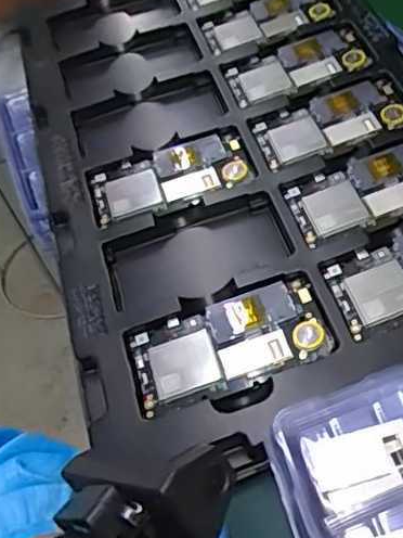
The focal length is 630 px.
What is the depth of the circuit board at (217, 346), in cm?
41.5
